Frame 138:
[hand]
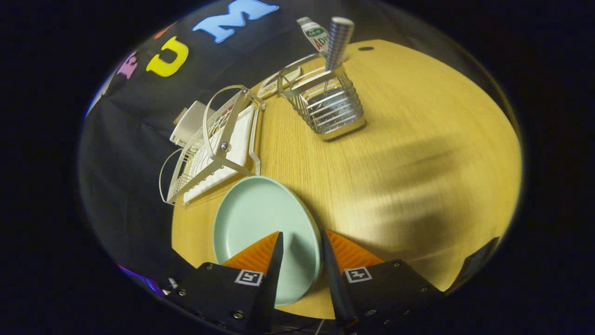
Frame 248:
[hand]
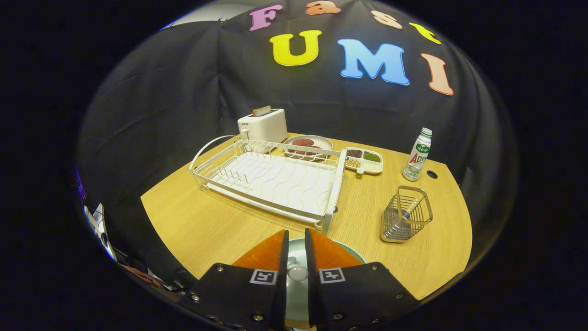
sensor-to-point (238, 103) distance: 85.8 centimetres
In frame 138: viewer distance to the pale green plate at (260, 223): 19.2 centimetres
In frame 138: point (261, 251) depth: 10.1 centimetres
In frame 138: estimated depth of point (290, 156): 22.9 centimetres
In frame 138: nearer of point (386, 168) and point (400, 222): point (400, 222)
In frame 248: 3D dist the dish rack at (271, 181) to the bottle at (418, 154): 45.6 centimetres
